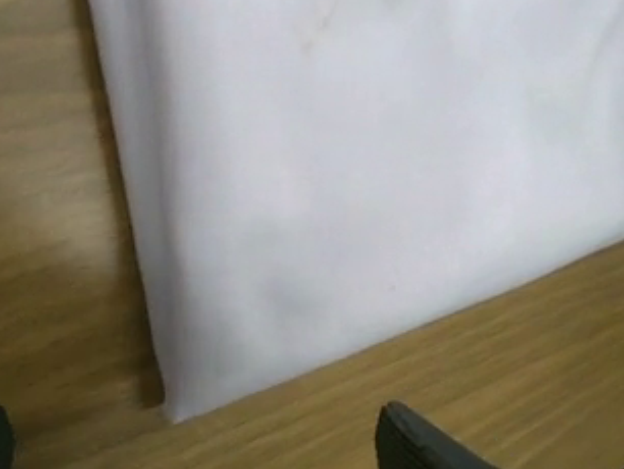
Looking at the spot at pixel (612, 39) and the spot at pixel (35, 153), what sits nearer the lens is the spot at pixel (35, 153).
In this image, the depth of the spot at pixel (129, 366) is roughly 167 mm.
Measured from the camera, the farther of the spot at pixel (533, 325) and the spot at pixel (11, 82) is the spot at pixel (533, 325).
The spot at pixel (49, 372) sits 155 mm from the camera.
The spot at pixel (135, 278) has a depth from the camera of 164 mm.
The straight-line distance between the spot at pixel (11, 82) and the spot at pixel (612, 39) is 166 mm.
